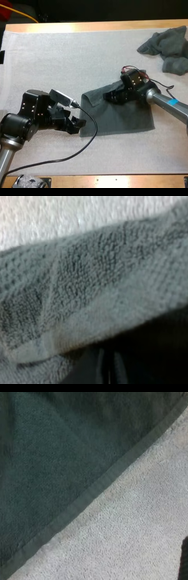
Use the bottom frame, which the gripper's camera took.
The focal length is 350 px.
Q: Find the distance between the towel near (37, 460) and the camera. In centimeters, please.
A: Approximately 30.7 centimeters.
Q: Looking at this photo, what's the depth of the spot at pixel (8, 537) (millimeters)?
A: About 281 millimeters.
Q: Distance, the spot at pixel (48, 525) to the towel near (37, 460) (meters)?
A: That's roughly 0.059 meters.
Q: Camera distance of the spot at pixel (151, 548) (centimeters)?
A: 34.3 centimeters or so.
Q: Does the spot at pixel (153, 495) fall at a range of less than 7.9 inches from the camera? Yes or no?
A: No.
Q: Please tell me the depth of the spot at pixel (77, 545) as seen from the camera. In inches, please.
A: Roughly 12.2 inches from the viewpoint.
